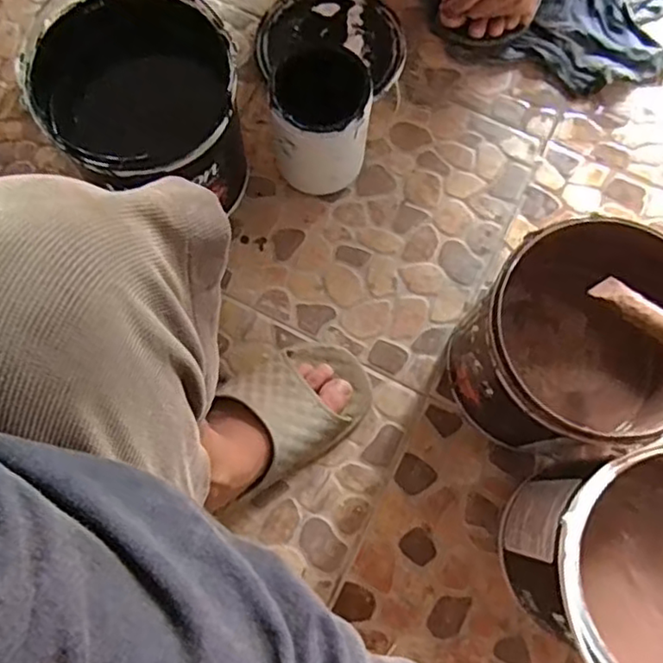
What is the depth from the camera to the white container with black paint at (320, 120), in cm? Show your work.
Edge pixels: (321, 44), (320, 197)
Real size across the line of sight ≈ 15.8 cm
Apparent size = √((321 − 320)² + (197 − 44)²) = 153 px
Focal length ≈ 640 px
Distance from the camera = focal length × real size / apparent size = 640 × 15.8 / 153 = 66.1 cm
